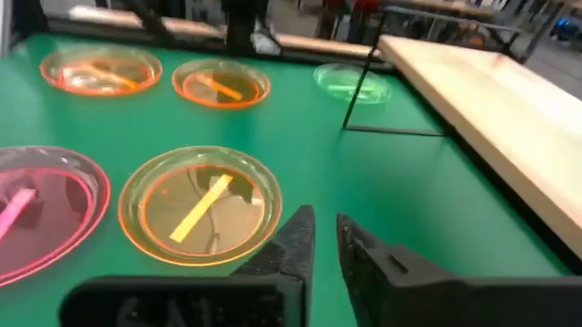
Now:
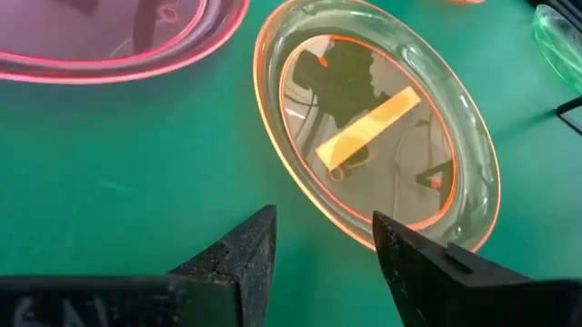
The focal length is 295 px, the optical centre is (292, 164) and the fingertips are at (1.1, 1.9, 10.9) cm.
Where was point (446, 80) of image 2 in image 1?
[240, 161]
